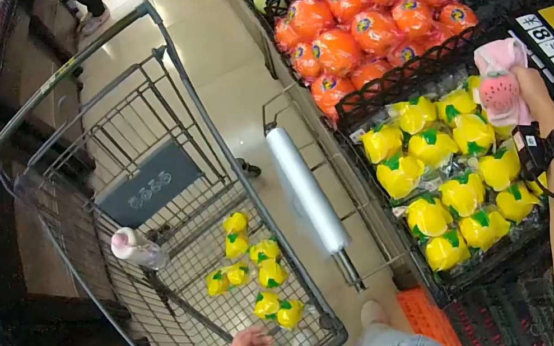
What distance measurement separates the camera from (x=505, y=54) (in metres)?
0.424

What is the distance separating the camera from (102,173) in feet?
2.537

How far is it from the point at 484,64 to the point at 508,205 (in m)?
0.231

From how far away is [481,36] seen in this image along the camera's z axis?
1.711 feet

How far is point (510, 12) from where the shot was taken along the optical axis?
513 mm

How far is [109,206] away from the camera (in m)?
0.818

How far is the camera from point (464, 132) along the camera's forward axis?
51.0cm

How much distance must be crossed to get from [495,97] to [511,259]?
0.872 feet

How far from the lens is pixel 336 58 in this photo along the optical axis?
0.551 meters

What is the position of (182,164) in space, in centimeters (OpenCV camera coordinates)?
(-24.9, -2.7, 88.7)

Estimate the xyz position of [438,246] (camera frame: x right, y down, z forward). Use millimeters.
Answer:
(243, 109, 472)

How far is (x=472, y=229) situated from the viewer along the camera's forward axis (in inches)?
18.54

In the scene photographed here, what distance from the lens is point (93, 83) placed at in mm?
2345

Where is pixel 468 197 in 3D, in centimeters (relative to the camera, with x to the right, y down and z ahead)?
(29.6, 3.2, 47.5)
